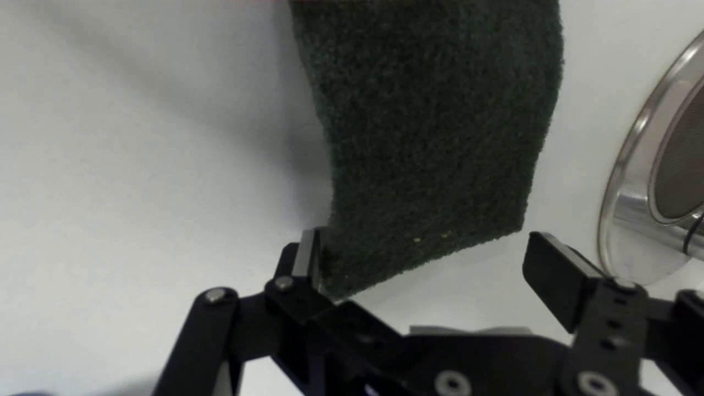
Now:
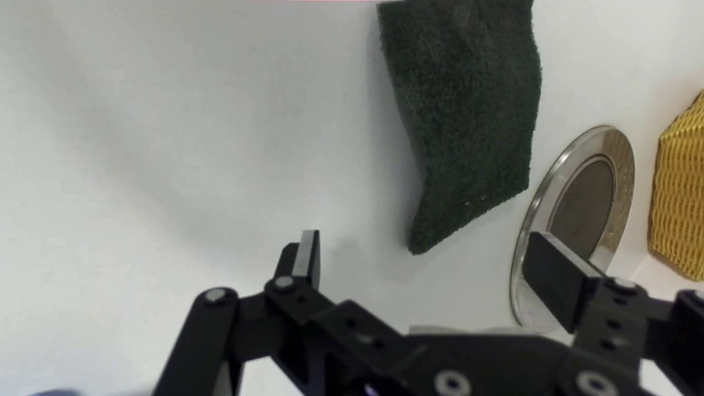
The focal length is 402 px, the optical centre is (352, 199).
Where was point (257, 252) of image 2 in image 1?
[234, 222]
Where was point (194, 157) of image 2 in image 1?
[116, 110]
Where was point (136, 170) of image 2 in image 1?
[40, 136]
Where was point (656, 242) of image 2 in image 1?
out of view
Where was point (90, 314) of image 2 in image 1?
[38, 310]
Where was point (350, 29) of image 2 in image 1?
out of view
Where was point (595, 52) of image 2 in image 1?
out of view
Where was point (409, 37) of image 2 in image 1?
out of view
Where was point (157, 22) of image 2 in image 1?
out of view
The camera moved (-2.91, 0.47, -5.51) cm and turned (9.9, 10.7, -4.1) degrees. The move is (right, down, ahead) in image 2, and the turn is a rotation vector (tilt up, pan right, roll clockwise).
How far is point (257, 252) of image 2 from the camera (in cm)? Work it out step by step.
Match in image 1: (234, 222)
Lens distortion: small
With the camera's turn undone = (234, 222) rotated by (-9.9, -10.7, 4.1) degrees = (138, 286)
Shift in x = 138 - 257 = -119 px
Pixels from centre = 138 - 352 = -214 px
Depth = (focal length · move right - pixels from centre · move ahead) / shift = (402 · (-2.91) - (-214) · (-5.51)) / (-119) = (-1169.82 - 1179.14) / (-119) = -2348.96 / (-119) = 19.7 cm
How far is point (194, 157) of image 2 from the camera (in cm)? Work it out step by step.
Match in image 1: (116, 110)
Lens distortion: small
With the camera's turn undone = (116, 110) rotated by (-9.9, -10.7, 4.1) degrees = (16, 153)
Shift in x = 16 - 194 = -178 px
Pixels from centre = 16 - 352 = -336 px
Depth = (focal length · move right - pixels from centre · move ahead) / shift = (402 · (-2.91) - (-336) · (-5.51)) / (-178) = (-1169.82 - 1851.36) / (-178) = -3021.18 / (-178) = 17.0 cm
